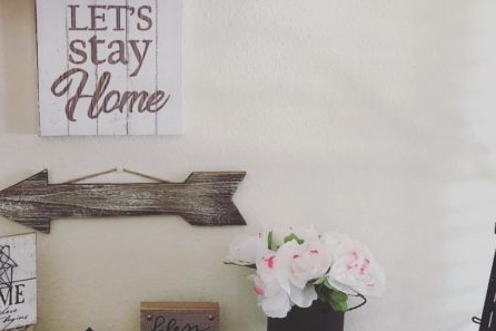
Question: What's the distance to the rustic arrow arrowhead from the camera position? Answer in centimeters.
Answer: Roughly 173 centimetres

Question: What's the 3D distance the rustic arrow arrowhead at <119, 200> to pixel <445, 11>? Answer in centimeters.
Answer: Roughly 65 centimetres

Question: Distance from the faux flower arrangement at <307, 270> to pixel <186, 78>? Answer in centimeters.
Answer: Roughly 39 centimetres

Question: How much distance separates the camera from pixel <227, 162>? Answer in centimeters.
Answer: Roughly 175 centimetres

Question: Compute the depth of the faux flower arrangement in camera coordinates. Answer in centimeters.
Answer: Roughly 157 centimetres

Question: i need the depth for pixel <186, 78>
Answer in centimeters.
Answer: Roughly 172 centimetres

